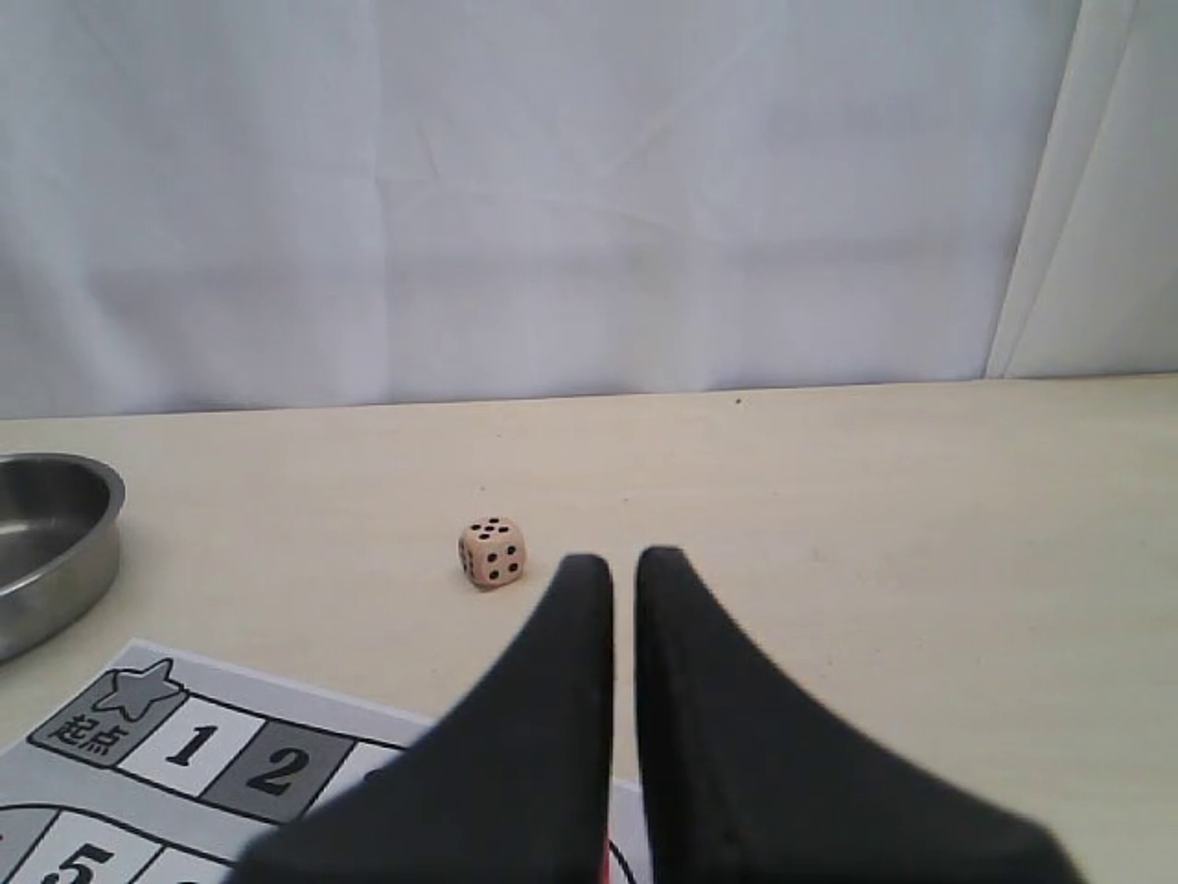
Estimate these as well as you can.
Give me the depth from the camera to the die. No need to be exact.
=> 49 centimetres
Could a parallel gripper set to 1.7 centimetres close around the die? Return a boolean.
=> false
